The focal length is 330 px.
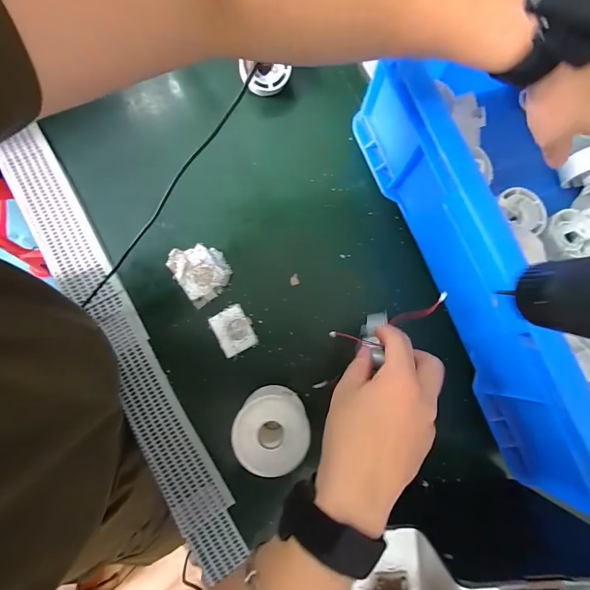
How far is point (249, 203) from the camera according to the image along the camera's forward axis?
1.228 feet

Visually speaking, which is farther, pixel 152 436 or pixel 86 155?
pixel 86 155

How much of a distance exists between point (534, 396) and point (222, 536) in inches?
11.90

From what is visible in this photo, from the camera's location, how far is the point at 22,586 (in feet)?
0.595

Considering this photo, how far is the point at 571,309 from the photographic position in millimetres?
134

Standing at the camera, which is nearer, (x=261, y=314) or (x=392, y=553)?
(x=392, y=553)

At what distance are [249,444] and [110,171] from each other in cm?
32.3

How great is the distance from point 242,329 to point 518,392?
9.99 inches

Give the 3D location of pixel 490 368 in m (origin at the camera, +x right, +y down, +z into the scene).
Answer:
(0.177, 0.067, 0.296)

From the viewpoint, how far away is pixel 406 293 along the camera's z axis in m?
0.353

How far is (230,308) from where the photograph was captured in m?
0.352

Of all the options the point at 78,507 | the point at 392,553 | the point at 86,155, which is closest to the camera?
the point at 78,507

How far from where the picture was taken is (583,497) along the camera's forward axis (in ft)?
0.783

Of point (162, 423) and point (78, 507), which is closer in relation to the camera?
point (78, 507)

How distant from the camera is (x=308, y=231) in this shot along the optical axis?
1.218 feet

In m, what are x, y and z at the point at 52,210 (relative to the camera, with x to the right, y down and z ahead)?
(-0.264, -0.093, 0.365)

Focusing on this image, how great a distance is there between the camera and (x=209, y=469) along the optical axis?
12.98 inches

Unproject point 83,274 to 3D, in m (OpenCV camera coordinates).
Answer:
(-0.221, -0.022, 0.351)

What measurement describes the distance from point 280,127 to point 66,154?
0.238 m

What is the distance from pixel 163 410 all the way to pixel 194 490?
82 millimetres

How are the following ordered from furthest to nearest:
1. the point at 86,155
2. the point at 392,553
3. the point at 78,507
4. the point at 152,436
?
the point at 86,155
the point at 152,436
the point at 392,553
the point at 78,507

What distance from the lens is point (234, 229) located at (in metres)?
0.373

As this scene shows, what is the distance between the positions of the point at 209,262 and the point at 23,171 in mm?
229
